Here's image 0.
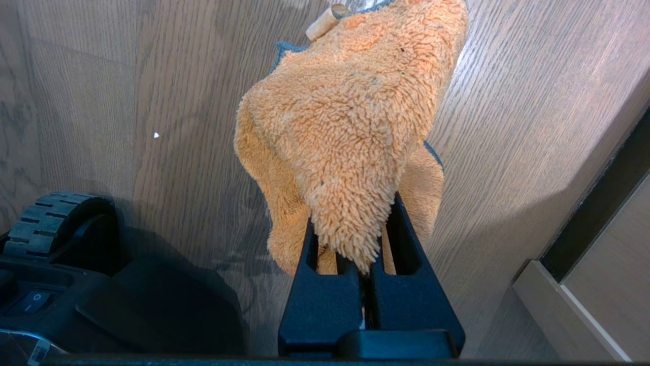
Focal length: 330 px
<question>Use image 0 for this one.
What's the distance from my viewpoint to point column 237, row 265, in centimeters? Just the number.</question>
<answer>52.4</answer>
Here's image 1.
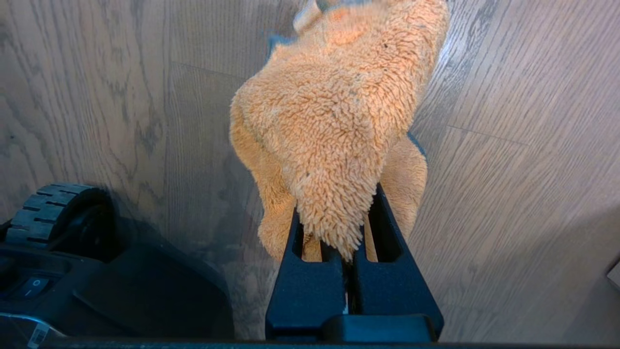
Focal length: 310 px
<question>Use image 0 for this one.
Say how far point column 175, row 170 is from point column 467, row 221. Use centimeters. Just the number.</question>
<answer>41.7</answer>
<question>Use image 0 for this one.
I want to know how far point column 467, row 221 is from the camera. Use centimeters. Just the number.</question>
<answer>45.7</answer>
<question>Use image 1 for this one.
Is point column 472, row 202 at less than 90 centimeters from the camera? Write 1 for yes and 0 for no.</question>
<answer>1</answer>
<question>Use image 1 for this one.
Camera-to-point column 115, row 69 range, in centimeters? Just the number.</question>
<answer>41.6</answer>
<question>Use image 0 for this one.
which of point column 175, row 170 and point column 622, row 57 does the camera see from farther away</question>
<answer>point column 175, row 170</answer>
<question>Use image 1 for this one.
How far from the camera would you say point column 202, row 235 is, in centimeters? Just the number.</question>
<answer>53.7</answer>
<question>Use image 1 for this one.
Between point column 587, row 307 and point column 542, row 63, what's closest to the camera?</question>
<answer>point column 542, row 63</answer>
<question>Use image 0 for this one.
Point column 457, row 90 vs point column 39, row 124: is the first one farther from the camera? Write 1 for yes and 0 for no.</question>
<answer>0</answer>
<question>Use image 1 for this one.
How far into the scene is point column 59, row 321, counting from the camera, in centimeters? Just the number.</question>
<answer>29.4</answer>
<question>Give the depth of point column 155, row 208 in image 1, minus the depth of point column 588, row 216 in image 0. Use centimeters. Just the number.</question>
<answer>9.9</answer>
